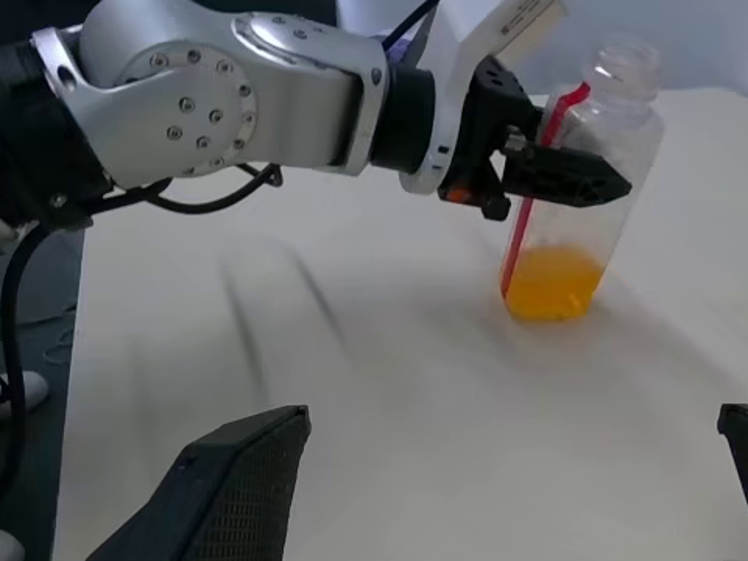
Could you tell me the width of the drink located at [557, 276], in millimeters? 55 millimeters.
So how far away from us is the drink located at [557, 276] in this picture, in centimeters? 35.1 centimeters.
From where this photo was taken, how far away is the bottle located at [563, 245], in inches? 13.2 inches.
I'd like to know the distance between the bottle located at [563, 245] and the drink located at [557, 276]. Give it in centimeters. 2.1 centimeters.
